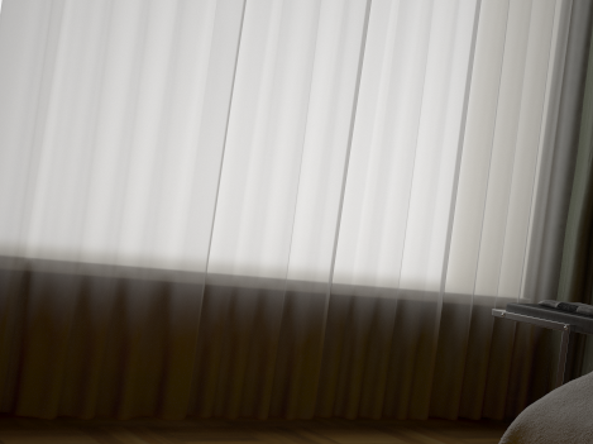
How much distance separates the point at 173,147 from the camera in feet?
10.9

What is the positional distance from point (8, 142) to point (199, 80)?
61 cm

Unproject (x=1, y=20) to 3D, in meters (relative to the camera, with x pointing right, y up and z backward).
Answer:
(-0.79, 0.54, -3.02)

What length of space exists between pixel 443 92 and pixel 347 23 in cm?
45

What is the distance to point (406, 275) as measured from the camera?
12.5 feet

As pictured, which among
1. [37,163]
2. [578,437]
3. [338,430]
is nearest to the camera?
[578,437]

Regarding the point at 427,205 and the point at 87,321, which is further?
the point at 427,205

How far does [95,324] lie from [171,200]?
16.8 inches

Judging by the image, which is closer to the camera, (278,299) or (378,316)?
(278,299)

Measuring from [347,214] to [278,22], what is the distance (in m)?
0.66

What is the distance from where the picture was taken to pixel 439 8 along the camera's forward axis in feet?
12.4

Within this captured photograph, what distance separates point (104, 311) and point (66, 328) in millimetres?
118

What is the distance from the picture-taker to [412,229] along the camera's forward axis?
3.80 m

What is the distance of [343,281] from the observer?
3.66 metres

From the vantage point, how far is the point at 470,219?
3.91 m

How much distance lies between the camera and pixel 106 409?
3.28 meters

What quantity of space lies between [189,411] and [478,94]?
1.49m

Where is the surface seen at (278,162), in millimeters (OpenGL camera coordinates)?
(-55, 187, -3505)

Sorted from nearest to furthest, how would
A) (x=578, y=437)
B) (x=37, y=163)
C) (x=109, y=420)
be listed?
(x=578, y=437) → (x=37, y=163) → (x=109, y=420)

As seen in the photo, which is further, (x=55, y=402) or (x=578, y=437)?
(x=55, y=402)

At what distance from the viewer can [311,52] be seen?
137 inches

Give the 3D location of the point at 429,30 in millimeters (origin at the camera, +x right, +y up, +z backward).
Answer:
(444, 639, -3714)

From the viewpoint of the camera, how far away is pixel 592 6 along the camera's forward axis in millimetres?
4127
